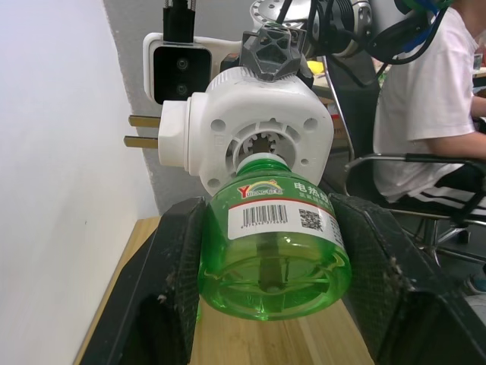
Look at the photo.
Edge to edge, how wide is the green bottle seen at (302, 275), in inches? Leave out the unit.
1.4
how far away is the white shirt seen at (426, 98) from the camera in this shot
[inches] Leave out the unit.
31.6
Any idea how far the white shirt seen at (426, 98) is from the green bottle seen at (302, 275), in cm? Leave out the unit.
91.3
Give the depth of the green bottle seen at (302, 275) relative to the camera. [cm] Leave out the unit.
7.5
